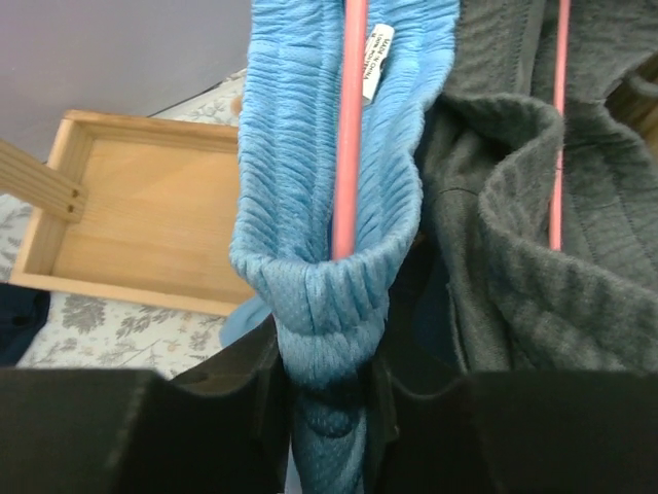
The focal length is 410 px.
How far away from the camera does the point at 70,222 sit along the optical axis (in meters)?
0.539

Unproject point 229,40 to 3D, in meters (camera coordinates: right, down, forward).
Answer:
(-0.138, -0.292, 0.555)

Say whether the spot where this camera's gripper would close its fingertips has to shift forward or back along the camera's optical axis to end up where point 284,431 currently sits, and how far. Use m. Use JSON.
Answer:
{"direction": "back", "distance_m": 0.046}

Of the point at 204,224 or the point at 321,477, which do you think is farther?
the point at 204,224

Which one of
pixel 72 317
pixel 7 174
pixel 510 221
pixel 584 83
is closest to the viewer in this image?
pixel 510 221

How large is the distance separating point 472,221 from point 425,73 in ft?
0.191

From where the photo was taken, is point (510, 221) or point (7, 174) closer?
point (510, 221)

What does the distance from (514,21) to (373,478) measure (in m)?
0.198

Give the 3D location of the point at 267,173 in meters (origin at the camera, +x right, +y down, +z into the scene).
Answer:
(-0.017, -0.021, 0.109)

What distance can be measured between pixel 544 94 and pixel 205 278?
1.419 feet

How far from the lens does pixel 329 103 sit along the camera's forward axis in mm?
121

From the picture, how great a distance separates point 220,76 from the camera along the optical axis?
1.976 feet

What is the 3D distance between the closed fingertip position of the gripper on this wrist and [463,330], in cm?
5.0

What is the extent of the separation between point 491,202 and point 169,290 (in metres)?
0.468

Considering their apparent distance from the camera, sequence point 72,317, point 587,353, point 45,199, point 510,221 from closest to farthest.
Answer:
point 587,353 → point 510,221 → point 45,199 → point 72,317

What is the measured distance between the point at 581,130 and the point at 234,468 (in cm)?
19.5

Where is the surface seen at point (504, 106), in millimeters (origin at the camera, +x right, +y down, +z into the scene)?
(66, -54, 151)

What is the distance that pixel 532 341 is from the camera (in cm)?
11.5

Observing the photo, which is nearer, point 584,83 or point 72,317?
point 584,83

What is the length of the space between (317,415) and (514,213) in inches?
3.41

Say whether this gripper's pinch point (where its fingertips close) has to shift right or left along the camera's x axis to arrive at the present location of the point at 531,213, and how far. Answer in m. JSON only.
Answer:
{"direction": "right", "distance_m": 0.069}

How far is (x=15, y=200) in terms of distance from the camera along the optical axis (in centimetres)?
56.3

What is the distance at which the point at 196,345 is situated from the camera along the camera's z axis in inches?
19.68

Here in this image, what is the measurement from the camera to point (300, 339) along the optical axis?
0.095 metres

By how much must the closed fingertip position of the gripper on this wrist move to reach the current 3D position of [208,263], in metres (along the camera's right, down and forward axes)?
(-0.154, -0.003, 0.369)

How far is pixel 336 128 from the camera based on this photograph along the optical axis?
118 mm

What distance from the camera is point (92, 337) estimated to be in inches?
20.03
